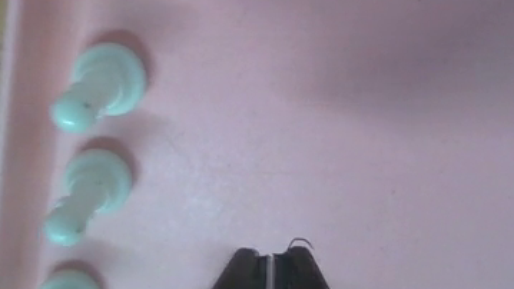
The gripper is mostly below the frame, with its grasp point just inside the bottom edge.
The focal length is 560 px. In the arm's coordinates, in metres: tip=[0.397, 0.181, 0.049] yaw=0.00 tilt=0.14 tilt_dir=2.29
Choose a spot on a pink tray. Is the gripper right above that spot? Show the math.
Pink tray: at (433, 45)
Where the gripper would land: (291, 179)
Offset right in the image ≈ 0.028 m
Offset up in the image ≈ 0.033 m
Image right, in the arm's axes = (cos(yaw), sin(yaw)) = (cos(0.00), sin(0.00)) = (1.000, 0.000)
Image up, in the arm's axes = (-sin(yaw), cos(yaw)) = (0.000, 1.000)
Move = offset right × image right + offset up × image up = 0.028 × (1.000, 0.000) + 0.033 × (0.000, 1.000) = (0.028, 0.033) m
Target = tip + move = (0.397, 0.181) + (0.028, 0.033) = (0.425, 0.214) m
Length of the move = √(0.028² + 0.033²) = 0.043 m
Lined up (within 0.02 m)? 0.043 ≥ 0.02, so no
